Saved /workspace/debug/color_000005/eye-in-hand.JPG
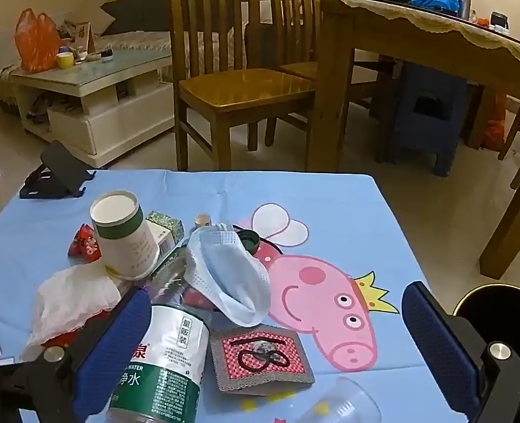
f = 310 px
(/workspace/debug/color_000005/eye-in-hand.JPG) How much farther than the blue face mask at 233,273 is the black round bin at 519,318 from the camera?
About 84mm.
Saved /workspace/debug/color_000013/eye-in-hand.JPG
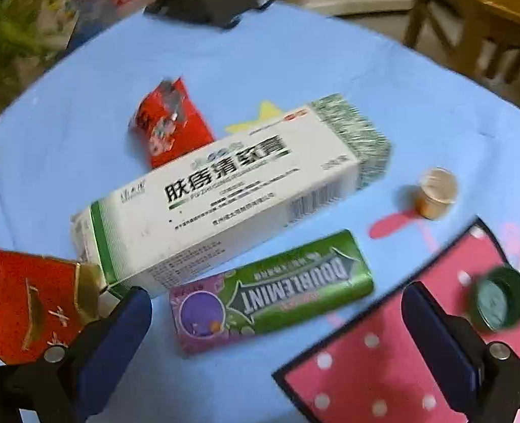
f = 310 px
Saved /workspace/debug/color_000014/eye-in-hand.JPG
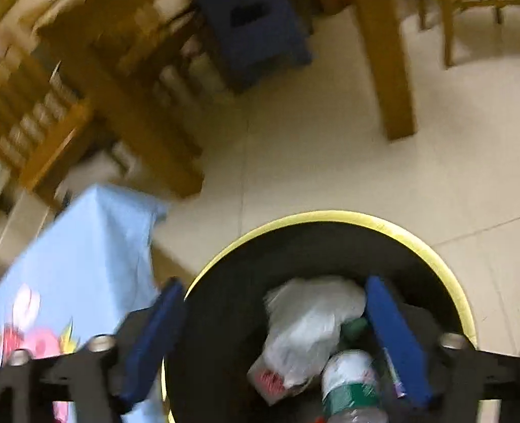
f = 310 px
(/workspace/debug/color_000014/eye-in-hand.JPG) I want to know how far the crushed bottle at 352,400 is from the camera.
About 252mm.
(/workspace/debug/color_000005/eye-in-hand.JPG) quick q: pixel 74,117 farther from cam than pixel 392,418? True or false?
True.
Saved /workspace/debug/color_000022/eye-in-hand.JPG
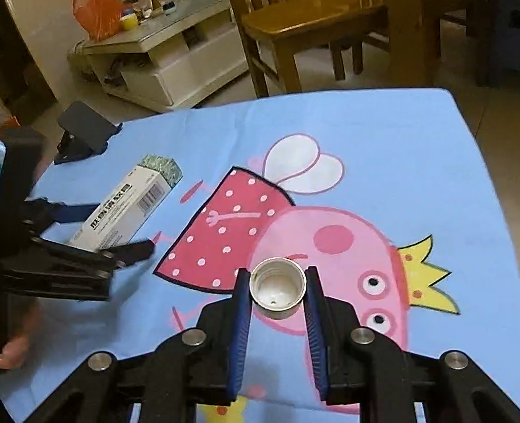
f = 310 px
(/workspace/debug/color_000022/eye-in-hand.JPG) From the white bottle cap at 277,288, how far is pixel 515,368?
About 157mm.
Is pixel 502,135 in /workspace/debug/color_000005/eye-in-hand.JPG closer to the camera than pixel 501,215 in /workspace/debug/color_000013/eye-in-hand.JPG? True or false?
False.
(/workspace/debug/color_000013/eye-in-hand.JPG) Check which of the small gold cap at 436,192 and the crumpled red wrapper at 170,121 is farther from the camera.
The crumpled red wrapper.
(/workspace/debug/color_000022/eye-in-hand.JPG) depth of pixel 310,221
About 236mm.
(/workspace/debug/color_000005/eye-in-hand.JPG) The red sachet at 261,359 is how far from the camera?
About 223mm.
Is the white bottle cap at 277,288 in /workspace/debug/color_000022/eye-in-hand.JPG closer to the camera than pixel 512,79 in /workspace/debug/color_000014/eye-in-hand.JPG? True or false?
True.
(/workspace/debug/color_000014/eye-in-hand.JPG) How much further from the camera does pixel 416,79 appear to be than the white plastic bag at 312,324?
About 639mm.
